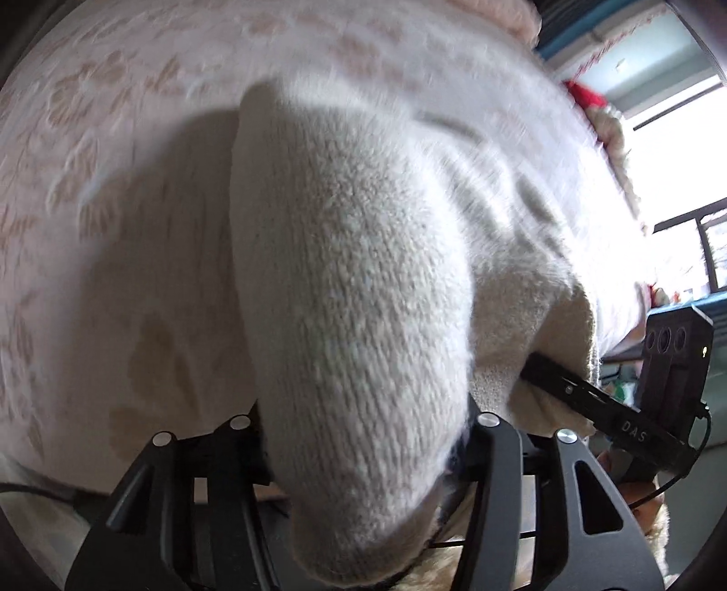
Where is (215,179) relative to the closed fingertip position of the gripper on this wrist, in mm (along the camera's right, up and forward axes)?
(-92, 110, 17)

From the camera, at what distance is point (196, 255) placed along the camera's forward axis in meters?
0.136

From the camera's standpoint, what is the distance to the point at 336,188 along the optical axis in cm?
7.8

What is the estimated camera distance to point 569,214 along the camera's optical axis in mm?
307

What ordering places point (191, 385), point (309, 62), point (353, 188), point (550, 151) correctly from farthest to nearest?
point (550, 151) → point (309, 62) → point (191, 385) → point (353, 188)

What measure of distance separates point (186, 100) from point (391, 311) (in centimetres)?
22.9

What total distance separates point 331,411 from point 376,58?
0.334 metres

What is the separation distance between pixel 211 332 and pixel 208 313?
0.033 ft

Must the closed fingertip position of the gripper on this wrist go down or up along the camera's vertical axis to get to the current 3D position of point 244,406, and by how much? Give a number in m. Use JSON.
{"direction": "down", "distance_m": 0.023}

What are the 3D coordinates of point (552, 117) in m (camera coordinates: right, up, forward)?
(0.436, 0.417, 0.431)

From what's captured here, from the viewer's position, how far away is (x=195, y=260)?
135 millimetres

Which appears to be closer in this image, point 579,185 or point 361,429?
point 361,429

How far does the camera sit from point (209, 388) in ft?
0.418

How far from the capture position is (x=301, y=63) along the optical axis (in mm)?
186

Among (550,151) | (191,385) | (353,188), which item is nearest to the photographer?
(353,188)

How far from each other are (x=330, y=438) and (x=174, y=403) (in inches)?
4.39

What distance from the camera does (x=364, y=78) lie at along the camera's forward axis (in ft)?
0.682

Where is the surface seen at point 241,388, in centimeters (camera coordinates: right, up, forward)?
(-6.4, -4.8, 13.4)

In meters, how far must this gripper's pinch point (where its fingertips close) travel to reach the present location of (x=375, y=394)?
0.068

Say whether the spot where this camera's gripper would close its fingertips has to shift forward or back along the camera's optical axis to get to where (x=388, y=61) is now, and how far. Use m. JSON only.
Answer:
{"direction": "forward", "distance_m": 0.101}

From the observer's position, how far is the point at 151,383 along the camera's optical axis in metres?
0.115

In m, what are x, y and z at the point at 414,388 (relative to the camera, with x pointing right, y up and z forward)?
(0.013, -0.022, 0.066)

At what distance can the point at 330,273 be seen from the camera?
0.232ft

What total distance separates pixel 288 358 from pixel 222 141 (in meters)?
0.168

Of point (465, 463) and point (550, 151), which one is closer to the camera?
point (465, 463)

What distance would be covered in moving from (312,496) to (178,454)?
0.042 metres

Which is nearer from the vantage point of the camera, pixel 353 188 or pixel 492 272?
pixel 353 188
